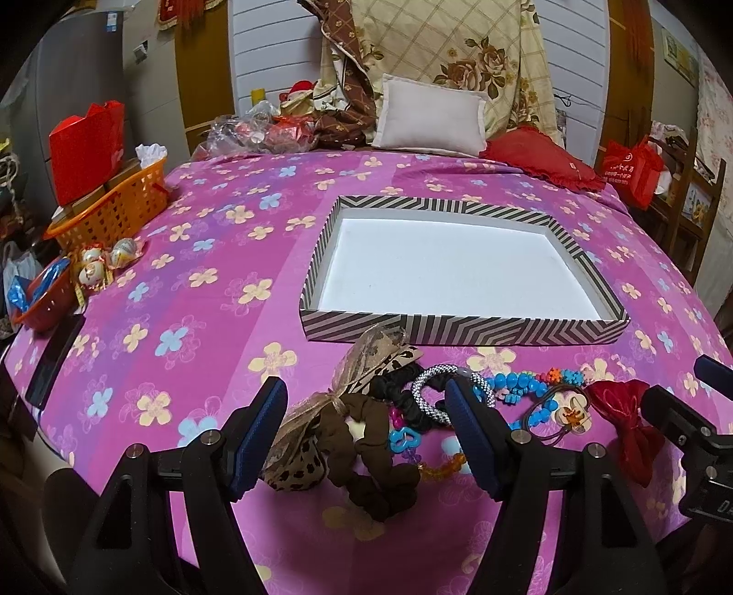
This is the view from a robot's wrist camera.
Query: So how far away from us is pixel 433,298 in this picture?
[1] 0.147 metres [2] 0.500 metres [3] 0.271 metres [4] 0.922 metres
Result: 3
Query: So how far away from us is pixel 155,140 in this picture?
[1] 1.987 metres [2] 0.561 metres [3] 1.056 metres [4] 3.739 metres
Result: 3
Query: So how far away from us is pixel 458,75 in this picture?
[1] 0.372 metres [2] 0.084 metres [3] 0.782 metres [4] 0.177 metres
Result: 3
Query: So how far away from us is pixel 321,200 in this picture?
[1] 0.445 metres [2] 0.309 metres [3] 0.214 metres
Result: 1
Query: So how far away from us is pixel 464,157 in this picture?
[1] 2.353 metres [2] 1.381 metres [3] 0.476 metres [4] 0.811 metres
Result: 4
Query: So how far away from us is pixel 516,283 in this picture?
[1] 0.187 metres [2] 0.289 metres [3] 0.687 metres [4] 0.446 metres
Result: 2
